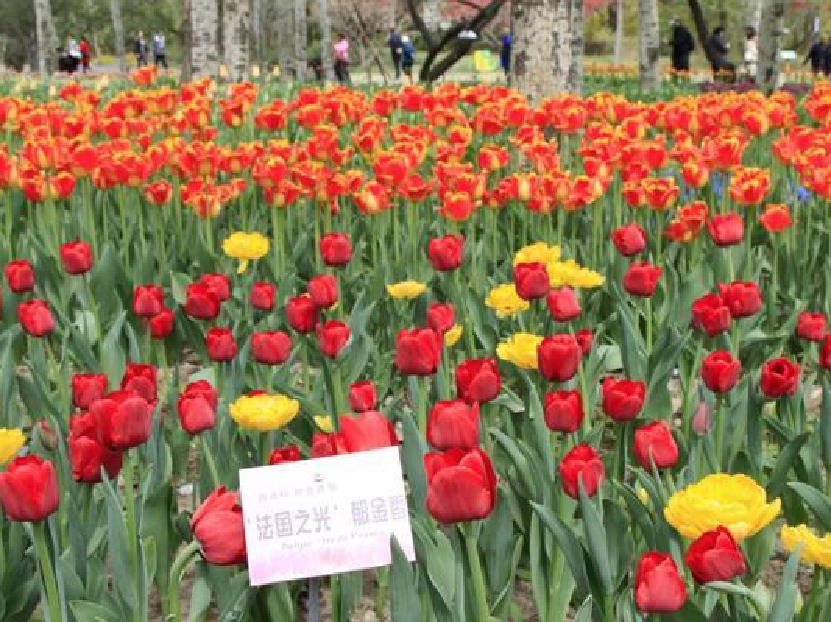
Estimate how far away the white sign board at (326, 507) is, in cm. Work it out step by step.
Edges: (243, 527), (408, 503)
Physical size ≈ 23.7 cm
Size in pixels = √((408 - 243)² + (527 - 503)²) = 167 px
Focal length ≈ 1230 px
Distance = focal length · physical size / size in pixels = 1230 · 23.7 / 167 = 174.6 cm
